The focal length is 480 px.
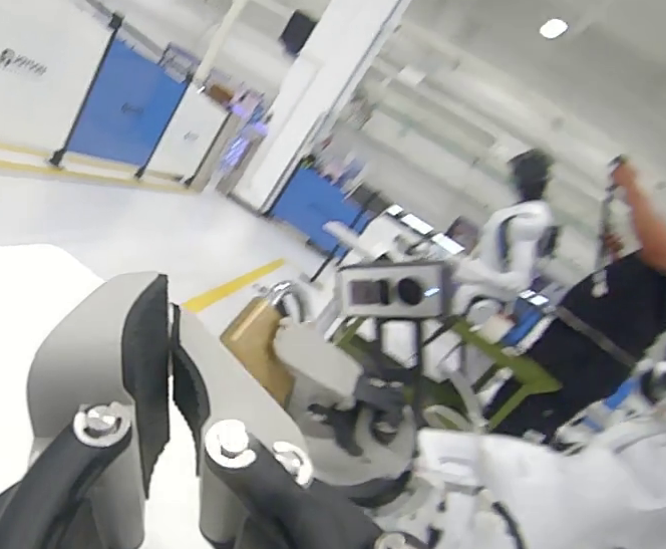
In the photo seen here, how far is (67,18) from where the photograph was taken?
2703 millimetres

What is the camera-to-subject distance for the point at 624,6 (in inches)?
200.52

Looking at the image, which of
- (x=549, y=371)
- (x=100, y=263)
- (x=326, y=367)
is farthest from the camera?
(x=100, y=263)

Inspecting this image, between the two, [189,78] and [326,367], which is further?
[189,78]

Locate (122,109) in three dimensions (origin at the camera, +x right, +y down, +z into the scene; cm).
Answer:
(-170.1, -139.8, 380.2)

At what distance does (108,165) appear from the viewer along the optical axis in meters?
4.089

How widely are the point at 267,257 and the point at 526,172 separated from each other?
259.4cm

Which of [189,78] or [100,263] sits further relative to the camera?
[189,78]

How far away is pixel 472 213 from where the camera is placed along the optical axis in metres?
6.590

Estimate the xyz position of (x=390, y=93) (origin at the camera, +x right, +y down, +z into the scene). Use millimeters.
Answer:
(667, -2192, 6451)

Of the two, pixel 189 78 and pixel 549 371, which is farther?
pixel 189 78

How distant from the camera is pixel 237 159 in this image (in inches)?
233.28

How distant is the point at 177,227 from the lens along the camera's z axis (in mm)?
3840

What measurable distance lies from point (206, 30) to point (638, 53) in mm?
4462

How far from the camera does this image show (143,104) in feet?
13.384

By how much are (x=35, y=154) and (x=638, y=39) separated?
5566mm

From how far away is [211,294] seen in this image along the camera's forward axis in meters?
3.002

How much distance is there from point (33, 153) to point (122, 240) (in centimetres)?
108.4

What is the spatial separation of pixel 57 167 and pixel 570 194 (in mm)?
5587

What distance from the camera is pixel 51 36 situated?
2.649m

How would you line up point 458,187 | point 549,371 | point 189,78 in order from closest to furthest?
1. point 549,371
2. point 189,78
3. point 458,187

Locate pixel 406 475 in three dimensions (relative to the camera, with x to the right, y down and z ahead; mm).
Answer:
(45, 122, 305)

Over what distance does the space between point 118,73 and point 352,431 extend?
13.044 ft
